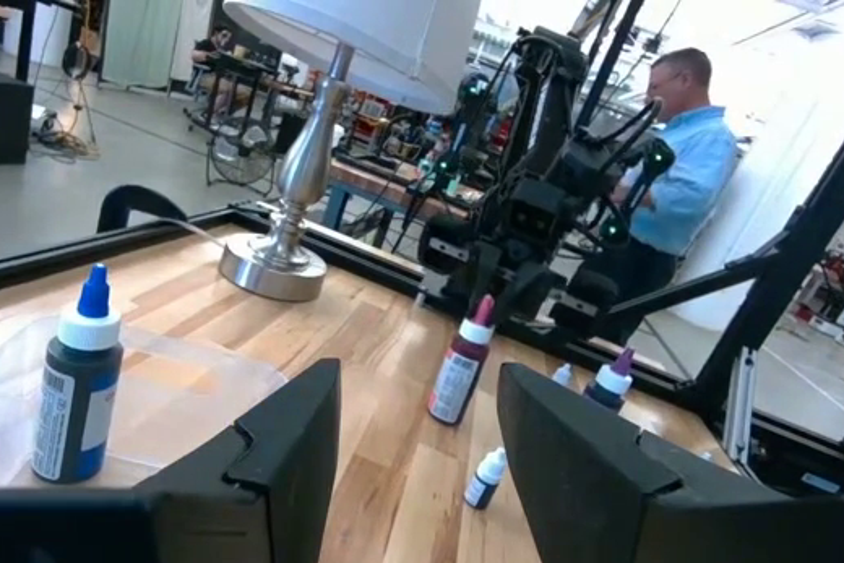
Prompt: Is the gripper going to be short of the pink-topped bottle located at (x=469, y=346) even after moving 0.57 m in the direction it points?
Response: no

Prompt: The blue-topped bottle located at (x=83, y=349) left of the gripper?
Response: yes

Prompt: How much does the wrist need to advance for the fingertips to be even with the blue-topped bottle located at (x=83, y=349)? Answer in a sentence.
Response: Looking down the gripper's axis, the fingertips are behind the blue-topped bottle located at (x=83, y=349) by 0.138 m.

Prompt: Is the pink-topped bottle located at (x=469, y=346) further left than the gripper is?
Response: no

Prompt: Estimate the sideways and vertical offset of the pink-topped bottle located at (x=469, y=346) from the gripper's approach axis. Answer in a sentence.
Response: The gripper should go 0.066 m to the right and 0.142 m down.

